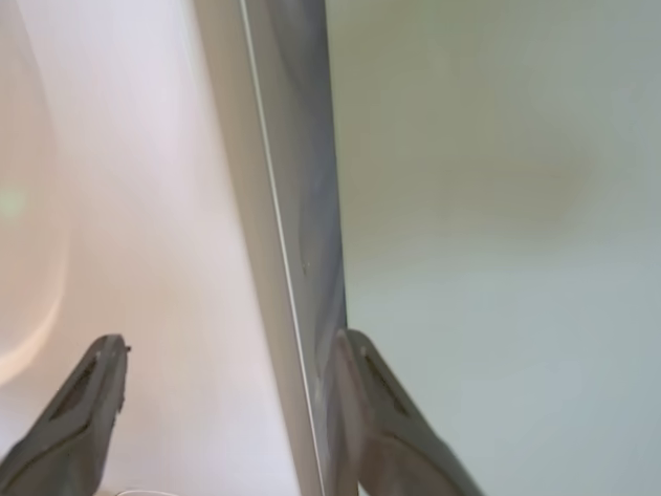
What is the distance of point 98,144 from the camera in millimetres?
193

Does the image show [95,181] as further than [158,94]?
Yes

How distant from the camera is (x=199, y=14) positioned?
164mm

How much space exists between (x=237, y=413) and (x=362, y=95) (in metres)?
0.20

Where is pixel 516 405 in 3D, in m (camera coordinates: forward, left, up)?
(0.269, -0.089, -0.077)

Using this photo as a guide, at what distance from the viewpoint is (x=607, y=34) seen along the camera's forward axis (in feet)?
0.55

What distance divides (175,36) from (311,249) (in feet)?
0.36

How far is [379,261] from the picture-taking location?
0.22 metres

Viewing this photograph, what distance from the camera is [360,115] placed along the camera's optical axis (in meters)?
0.19

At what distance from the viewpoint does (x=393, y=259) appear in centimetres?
22.2

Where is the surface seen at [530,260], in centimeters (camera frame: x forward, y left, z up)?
(21.8, -7.6, -0.5)

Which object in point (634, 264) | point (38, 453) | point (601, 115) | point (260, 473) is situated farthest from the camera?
point (260, 473)

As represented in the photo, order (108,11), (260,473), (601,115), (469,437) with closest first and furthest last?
(108,11)
(601,115)
(469,437)
(260,473)

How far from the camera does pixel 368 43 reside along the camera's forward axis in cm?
17.2

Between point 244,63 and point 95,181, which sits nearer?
point 244,63

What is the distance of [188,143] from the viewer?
0.621 ft

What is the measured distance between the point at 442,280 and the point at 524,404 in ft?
0.29

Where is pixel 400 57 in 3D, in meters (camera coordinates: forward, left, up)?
(0.174, -0.022, 0.061)

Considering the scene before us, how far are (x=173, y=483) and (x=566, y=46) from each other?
35.0 centimetres

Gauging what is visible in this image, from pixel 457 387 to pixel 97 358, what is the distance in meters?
0.21

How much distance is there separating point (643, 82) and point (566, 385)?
14.1 cm

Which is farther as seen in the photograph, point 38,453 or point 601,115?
point 601,115

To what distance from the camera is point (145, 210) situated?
21.0cm
